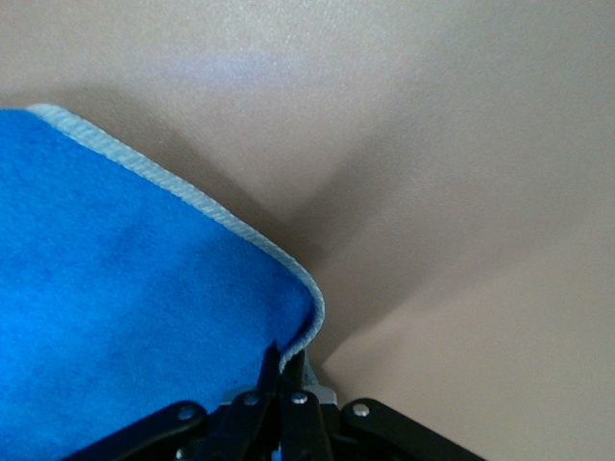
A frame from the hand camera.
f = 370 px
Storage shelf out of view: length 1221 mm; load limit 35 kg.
Calculate the distance from the surface at (x=364, y=145) to the cloth located at (x=134, y=316). Answer in metres. Just the number.
Answer: 0.106
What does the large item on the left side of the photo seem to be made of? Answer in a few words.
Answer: Soft woven or felt-like fabric
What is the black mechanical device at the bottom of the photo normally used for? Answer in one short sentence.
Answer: It is normally used for gripping and holding objects.
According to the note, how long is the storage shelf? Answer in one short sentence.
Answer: The storage shelf is 1221 mm long.
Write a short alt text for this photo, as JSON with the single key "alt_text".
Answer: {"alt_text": "A black gripper pinching the corner of a blue cloth with a pale stitched border above a plain beige surface"}
Quick one: the surface at (x=111, y=109) nearer the lens than the surface at (x=360, y=345)?
Answer: Yep.
I'm checking: the cloth located at (x=134, y=316) further than 0.3m from the camera?
Answer: Nope.
What distance is the surface at (x=260, y=109) from the camera at (metres)? Just the number.
Answer: 0.124
